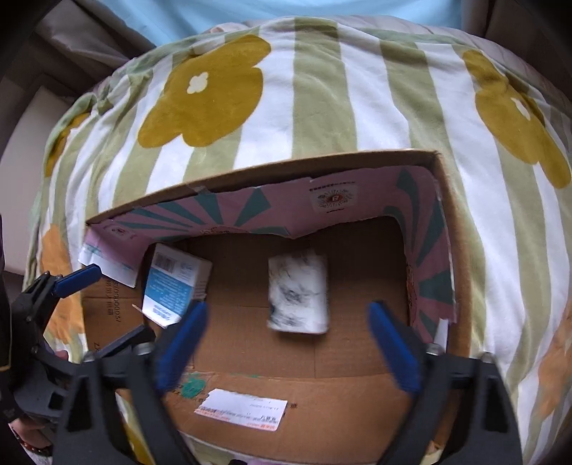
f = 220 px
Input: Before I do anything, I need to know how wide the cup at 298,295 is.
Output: about 4.9 centimeters
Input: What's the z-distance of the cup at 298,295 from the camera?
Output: about 17.1 centimeters
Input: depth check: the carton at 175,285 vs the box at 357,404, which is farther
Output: the carton
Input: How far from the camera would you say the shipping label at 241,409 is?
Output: about 12.5 centimeters
